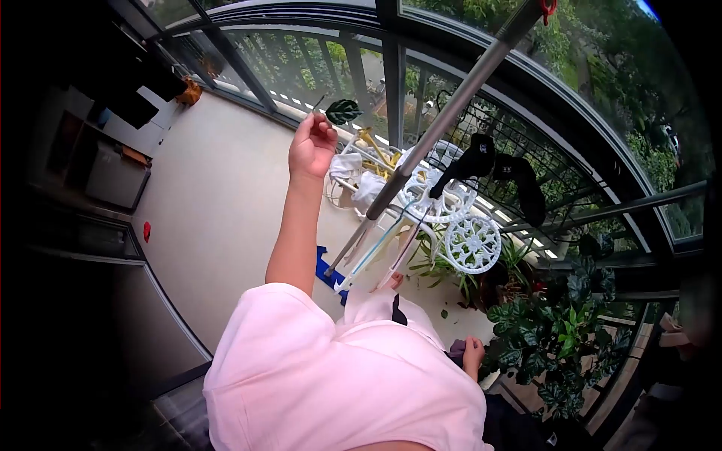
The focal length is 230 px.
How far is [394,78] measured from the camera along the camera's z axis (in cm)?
53.6

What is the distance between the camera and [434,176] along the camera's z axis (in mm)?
535

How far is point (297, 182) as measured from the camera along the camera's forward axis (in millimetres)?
338

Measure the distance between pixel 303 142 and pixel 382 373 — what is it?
12.86 inches

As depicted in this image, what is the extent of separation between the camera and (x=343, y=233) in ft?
4.596

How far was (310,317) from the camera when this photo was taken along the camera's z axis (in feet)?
0.787

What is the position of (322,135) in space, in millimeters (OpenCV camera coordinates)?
(-78, -158, 362)

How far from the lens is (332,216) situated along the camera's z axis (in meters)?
1.379

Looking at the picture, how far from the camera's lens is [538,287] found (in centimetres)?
79.3

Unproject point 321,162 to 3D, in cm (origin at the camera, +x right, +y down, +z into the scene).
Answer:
(-7.5, -10.6, 35.1)

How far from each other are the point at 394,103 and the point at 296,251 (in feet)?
1.839

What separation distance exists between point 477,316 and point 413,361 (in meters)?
1.097

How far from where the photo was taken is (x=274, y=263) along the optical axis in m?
0.355

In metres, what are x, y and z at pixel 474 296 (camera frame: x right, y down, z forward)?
(0.535, 0.341, 1.044)

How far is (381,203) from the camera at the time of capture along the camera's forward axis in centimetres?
55.6

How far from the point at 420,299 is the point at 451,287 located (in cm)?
19.3
